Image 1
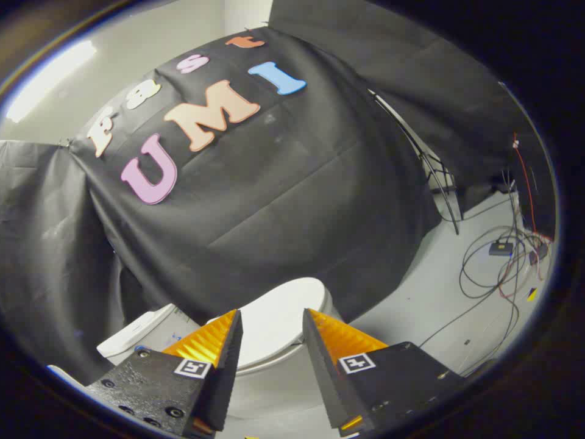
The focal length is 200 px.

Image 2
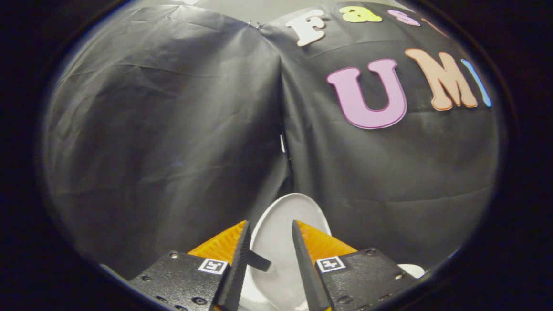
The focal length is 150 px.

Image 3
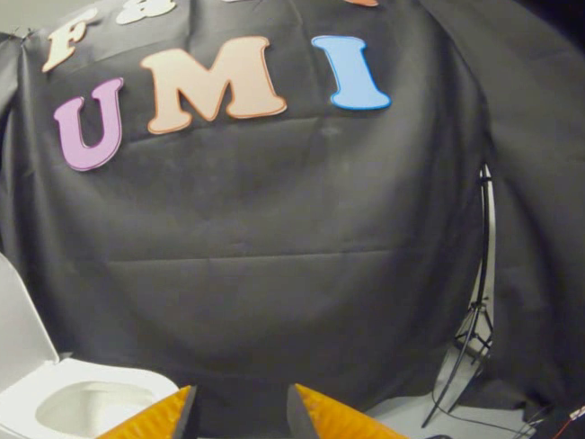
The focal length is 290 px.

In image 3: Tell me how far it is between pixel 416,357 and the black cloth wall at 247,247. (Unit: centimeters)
65.7 cm.
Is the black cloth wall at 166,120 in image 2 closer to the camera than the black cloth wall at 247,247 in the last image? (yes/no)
Yes.
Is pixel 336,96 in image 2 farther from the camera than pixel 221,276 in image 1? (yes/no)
No.
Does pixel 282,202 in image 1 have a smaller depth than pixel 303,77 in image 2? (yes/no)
No.
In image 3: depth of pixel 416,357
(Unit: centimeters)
75.2 cm.
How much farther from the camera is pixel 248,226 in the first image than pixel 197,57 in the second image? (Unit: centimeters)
37.5 cm.
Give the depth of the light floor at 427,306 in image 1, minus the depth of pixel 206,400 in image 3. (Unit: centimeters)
-18.9 cm.
